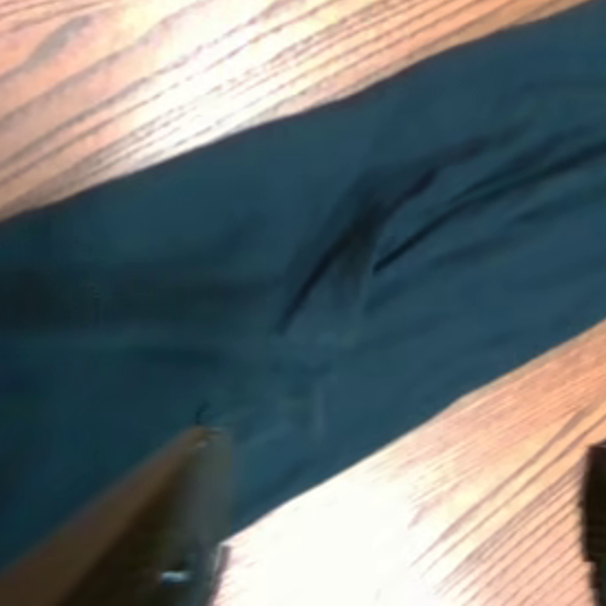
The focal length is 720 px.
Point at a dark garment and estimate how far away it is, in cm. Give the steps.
Location: (287, 287)
Edges: (297, 115), (414, 424)
Apparent size = √((414 - 297)² + (424 - 115)²) = 330 px
Real size ≈ 16.7 cm
Distance = focal length × real size / apparent size = 720 × 16.7 / 330 = 36.4 cm
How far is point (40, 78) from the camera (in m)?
0.302
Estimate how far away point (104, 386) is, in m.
0.310
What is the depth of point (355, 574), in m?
0.362
